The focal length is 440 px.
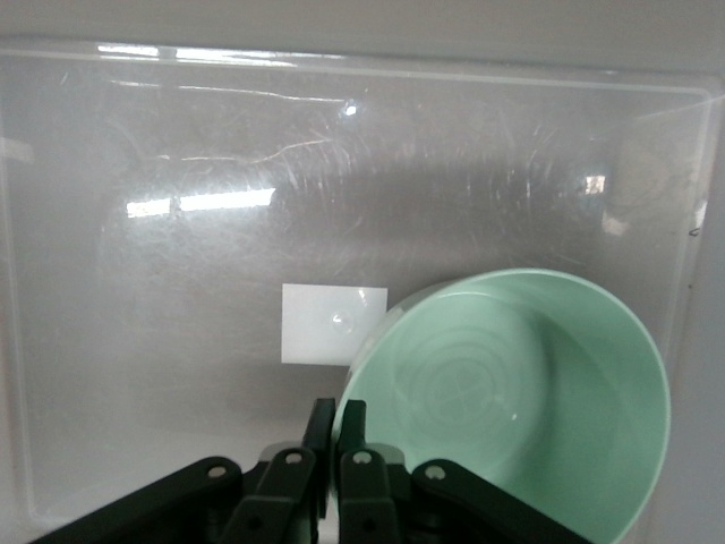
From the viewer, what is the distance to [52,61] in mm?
172

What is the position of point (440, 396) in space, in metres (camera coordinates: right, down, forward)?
(0.033, 0.053, 0.194)

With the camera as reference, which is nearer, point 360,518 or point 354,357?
point 360,518

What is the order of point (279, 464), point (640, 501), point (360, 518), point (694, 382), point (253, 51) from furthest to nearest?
1. point (694, 382)
2. point (253, 51)
3. point (640, 501)
4. point (279, 464)
5. point (360, 518)

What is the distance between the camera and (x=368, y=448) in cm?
12.5

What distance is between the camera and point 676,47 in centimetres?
16.8

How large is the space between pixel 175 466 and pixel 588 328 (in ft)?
0.624

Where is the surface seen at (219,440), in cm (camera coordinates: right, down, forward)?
(-6.8, 7.5, 20.1)

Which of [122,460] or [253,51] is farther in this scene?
[122,460]

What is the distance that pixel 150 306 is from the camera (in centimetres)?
19.0

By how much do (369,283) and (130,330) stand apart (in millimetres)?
107

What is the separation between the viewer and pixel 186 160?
17.9 centimetres

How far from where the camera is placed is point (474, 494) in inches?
3.97

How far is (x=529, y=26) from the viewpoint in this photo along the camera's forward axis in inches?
6.52

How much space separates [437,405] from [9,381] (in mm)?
190

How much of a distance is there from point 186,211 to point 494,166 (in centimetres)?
12.9

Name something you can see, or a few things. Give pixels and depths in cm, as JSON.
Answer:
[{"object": "box", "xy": [171, 285], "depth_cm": 18.8}]

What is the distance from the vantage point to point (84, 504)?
8.11 inches
